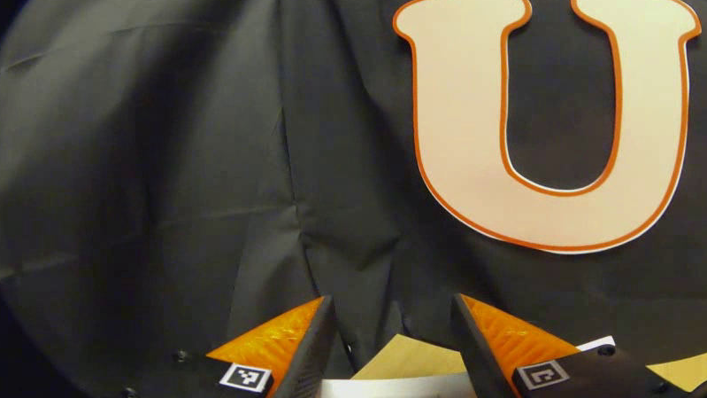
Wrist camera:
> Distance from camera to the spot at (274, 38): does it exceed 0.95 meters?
No
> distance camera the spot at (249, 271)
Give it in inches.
19.4 inches
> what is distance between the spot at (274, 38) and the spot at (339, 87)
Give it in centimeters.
20.2 centimeters
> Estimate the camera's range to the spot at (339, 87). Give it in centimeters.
45.5 centimeters
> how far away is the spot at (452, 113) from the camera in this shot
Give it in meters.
0.299 meters
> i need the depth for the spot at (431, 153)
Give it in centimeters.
33.1 centimeters
